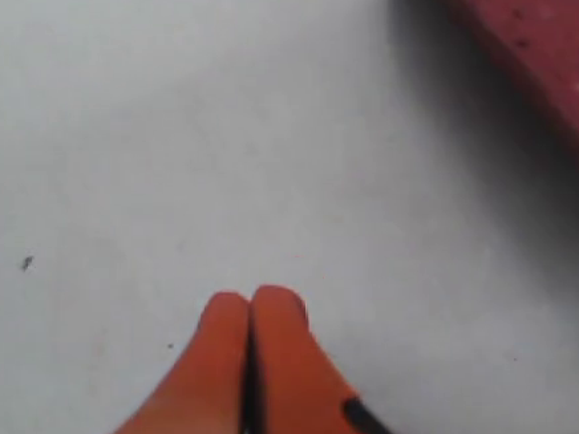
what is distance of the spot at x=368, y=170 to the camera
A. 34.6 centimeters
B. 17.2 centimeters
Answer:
B
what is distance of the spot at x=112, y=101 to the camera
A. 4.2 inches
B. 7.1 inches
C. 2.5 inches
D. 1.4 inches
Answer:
B
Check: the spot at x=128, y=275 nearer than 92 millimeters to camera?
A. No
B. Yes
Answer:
A
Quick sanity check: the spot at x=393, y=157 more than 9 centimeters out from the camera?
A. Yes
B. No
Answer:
A
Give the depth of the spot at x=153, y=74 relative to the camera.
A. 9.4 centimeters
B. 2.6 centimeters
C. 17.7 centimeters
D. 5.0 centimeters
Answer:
C
